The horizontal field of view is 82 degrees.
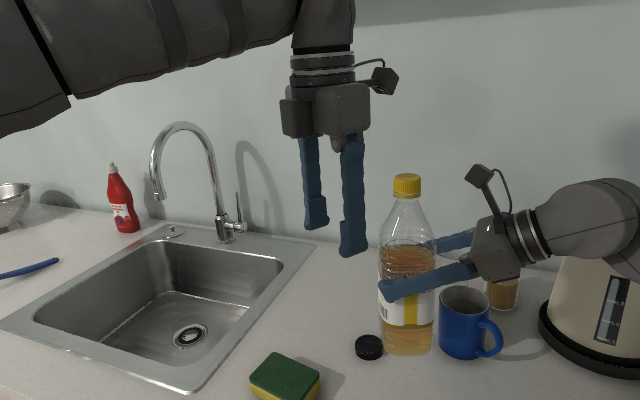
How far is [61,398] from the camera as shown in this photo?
0.598m

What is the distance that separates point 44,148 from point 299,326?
1232mm

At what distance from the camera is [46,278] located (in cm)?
94.9

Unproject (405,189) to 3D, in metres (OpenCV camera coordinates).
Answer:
(0.112, -0.014, 0.486)

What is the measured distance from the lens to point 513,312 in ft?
2.330

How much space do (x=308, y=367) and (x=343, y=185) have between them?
35.0cm

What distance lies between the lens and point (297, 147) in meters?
0.952

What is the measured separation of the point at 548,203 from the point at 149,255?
1.034m

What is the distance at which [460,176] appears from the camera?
0.823 metres

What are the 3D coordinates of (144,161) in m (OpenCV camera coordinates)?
(-0.558, -0.122, 1.181)

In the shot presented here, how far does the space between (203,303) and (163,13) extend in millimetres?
967

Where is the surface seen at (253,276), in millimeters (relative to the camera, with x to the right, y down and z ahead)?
(-180, 207, 1007)

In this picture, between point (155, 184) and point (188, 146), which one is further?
point (188, 146)

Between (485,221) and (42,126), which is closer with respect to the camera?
(485,221)

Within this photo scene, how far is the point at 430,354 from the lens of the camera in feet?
2.063

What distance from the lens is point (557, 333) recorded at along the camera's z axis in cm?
62.0

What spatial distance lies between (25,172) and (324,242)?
1262mm

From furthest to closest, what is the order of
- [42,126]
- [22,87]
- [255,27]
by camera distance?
[42,126]
[255,27]
[22,87]

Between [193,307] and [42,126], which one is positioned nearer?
[193,307]

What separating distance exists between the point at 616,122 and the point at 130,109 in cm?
120.7

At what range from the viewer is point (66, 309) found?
2.909 ft

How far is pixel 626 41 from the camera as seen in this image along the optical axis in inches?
24.95

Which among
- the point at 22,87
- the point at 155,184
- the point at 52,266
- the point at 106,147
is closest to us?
the point at 22,87
